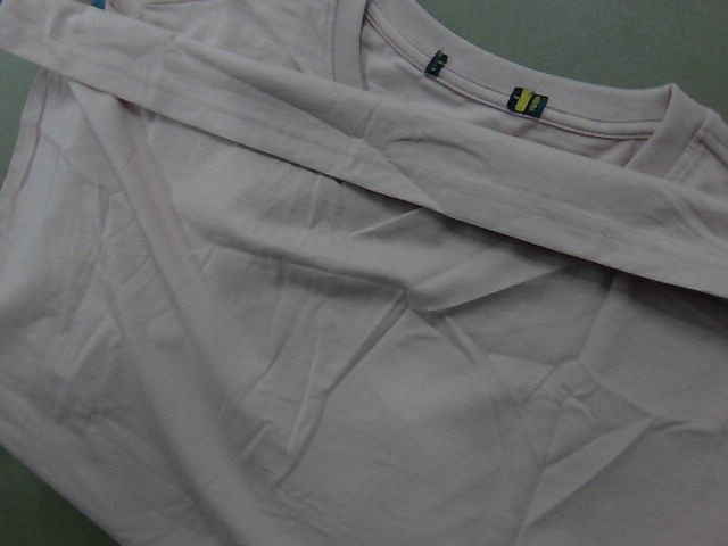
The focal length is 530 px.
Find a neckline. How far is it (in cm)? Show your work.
Position in the image: (663, 116)
Opposite edges: (333, 28), (693, 135)
Span in the image = √((693 - 333)² + (135 - 28)²) = 376 px
True span ≈ 18.7 cm
Distance = focal length · true span / span in the image = 530 · 18.7 / 376 = 26.4 cm
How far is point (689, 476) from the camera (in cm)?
23.8
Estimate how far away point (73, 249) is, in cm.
33.1
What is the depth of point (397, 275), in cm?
27.6
